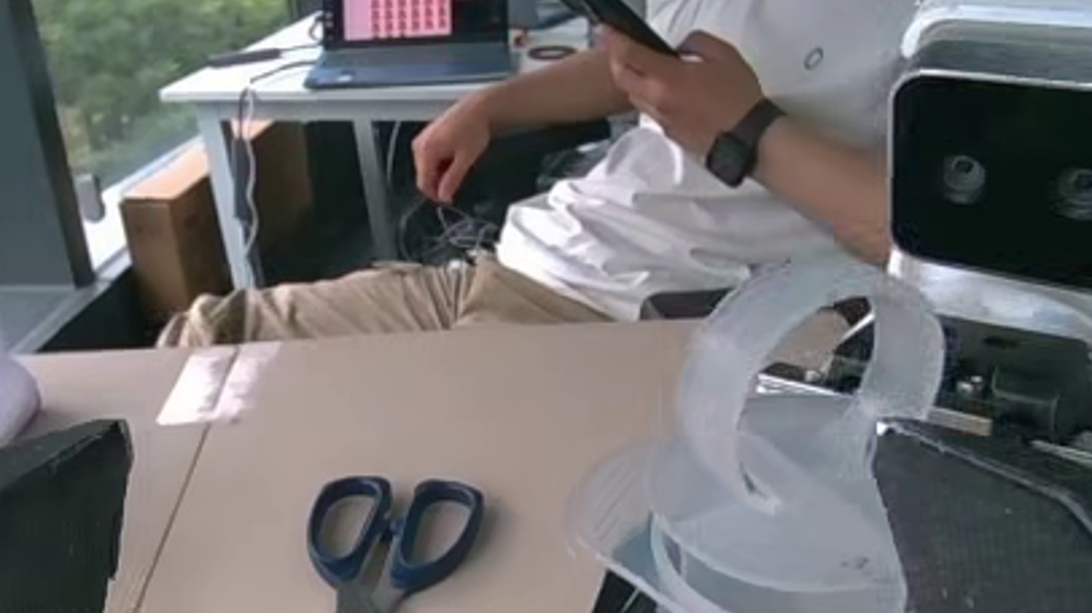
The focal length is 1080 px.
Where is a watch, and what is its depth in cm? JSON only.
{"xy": [735, 149], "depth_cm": 85.2}
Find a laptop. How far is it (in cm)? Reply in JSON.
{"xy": [412, 9], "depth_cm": 147.9}
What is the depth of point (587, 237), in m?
0.984
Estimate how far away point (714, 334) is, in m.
0.145
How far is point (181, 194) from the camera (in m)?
1.542
